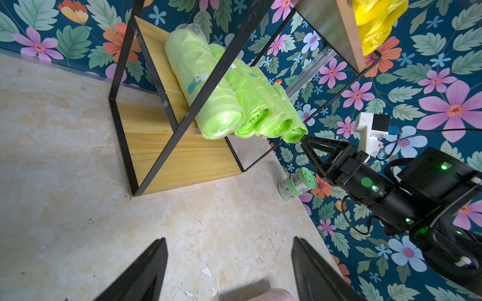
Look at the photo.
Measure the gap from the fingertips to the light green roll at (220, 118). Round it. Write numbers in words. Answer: twelve centimetres
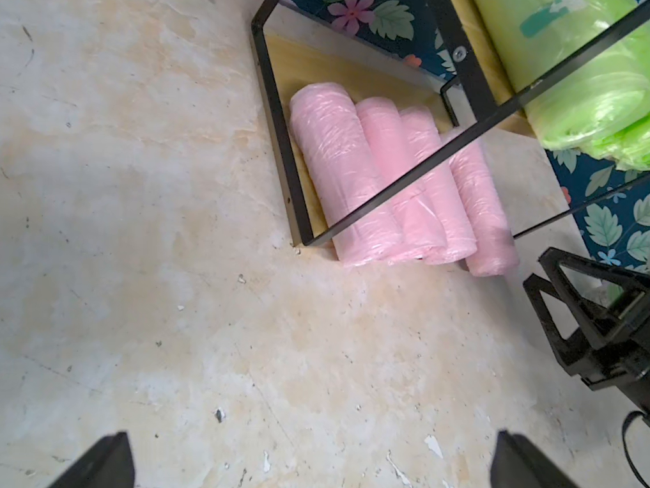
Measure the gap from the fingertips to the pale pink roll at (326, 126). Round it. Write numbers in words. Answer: twenty-six centimetres
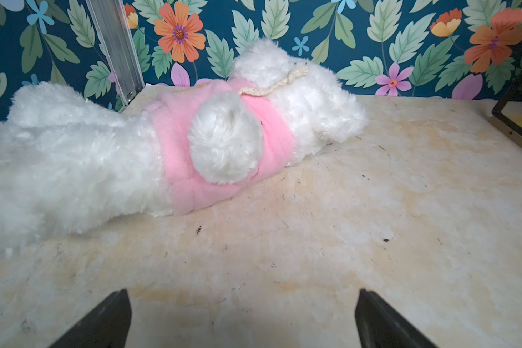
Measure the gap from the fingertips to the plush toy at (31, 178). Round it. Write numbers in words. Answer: twelve centimetres
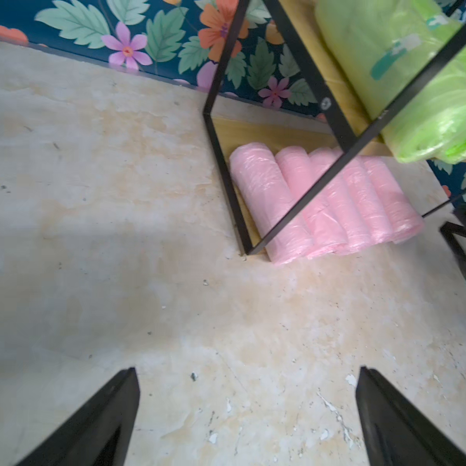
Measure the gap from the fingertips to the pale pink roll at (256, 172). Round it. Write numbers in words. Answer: twenty-four centimetres
